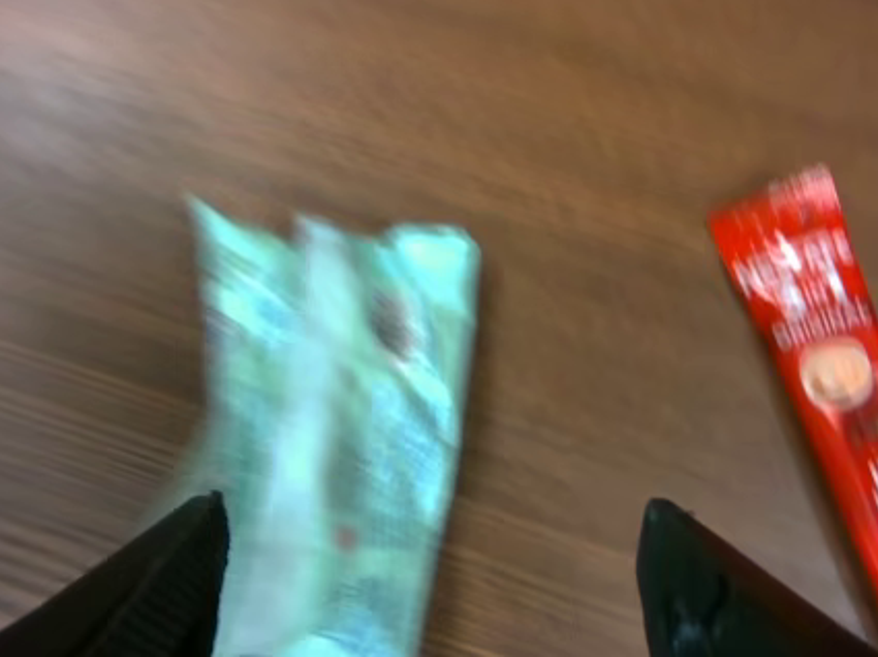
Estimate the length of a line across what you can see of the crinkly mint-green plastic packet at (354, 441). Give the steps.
True size ≈ 7.3 cm
Edge pixels: (203, 427), (460, 451)
Apparent size = √((460 - 203)² + (451 - 427)²) = 258 px
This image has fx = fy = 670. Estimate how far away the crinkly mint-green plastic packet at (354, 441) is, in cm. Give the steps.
Depth = focal length · true size / apparent size = 670 · 7.3 / 258 = 19.0 cm
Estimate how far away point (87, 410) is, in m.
0.190
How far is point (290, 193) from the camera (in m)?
0.199
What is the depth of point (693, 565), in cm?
7.5
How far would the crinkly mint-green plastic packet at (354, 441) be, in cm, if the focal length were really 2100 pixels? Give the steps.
Depth = focal length · true size / apparent size = 2100 · 7.3 / 258 = 59.4 cm
